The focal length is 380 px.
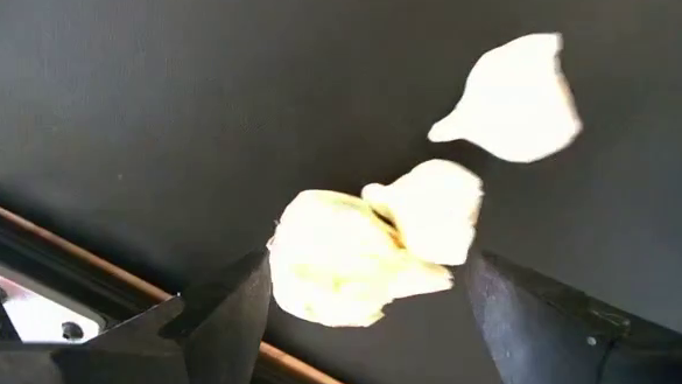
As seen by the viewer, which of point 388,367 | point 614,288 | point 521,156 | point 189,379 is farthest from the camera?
point 388,367

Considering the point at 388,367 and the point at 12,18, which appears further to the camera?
the point at 388,367

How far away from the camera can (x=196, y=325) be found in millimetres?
63

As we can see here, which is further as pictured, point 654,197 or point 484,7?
point 654,197

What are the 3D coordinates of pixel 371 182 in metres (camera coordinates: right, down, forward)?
(0.011, -0.003, 0.141)

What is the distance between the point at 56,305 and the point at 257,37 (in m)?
0.128

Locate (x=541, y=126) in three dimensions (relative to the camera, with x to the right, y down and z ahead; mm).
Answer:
(60, -19, 113)

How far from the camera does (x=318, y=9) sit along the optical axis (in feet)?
0.396

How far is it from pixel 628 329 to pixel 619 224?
0.347 feet

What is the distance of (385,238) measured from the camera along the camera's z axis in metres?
0.127

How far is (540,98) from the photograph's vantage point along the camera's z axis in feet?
0.365

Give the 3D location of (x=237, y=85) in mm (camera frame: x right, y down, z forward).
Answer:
(-36, -37, 131)

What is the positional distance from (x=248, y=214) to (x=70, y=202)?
7.4cm

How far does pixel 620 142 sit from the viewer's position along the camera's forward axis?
134 millimetres

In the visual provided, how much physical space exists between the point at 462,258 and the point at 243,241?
3.40 inches

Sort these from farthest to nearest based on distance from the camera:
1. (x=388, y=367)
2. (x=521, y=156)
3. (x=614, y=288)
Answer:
(x=388, y=367), (x=614, y=288), (x=521, y=156)

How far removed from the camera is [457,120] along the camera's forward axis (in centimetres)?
12.3

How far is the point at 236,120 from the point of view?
0.447ft

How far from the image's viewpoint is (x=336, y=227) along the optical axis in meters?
0.126

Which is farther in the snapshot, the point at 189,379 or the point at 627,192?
the point at 627,192

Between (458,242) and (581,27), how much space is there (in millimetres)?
78

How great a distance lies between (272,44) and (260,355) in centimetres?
13.6

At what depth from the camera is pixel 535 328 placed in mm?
74
